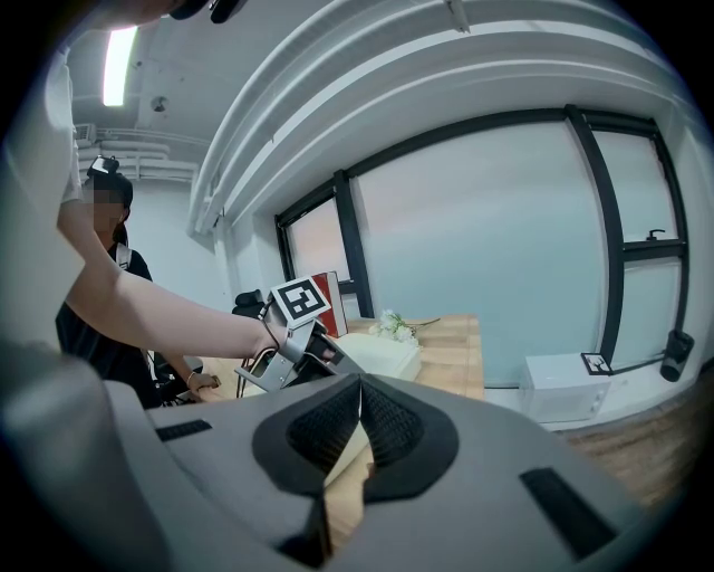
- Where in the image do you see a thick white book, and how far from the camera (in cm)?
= (384, 352), 36 cm
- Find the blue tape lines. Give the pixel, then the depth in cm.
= no blue tape lines in view
